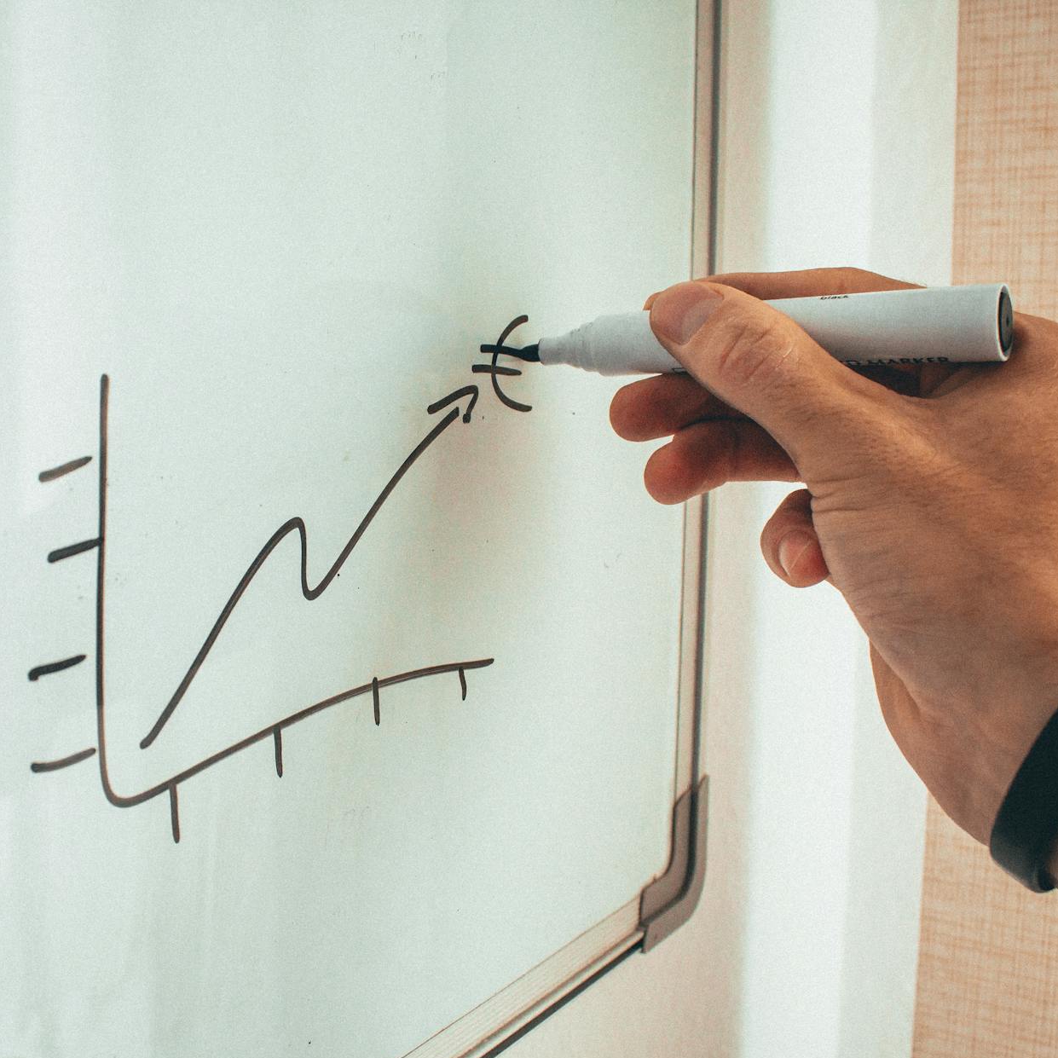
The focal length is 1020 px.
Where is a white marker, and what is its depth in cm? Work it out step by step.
Location: (826, 324)
Edge pixels: (482, 349), (1008, 320)
Apparent size = √((1008 − 482)² + (349 − 320)²) = 527 px
Physical size ≈ 12.3 cm
Depth = focal length × physical size ÷ apparent size = 1020 × 12.3 ÷ 527 = 23.8 cm
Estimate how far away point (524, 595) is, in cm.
29.6
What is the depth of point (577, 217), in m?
0.300
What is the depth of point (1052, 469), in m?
0.238
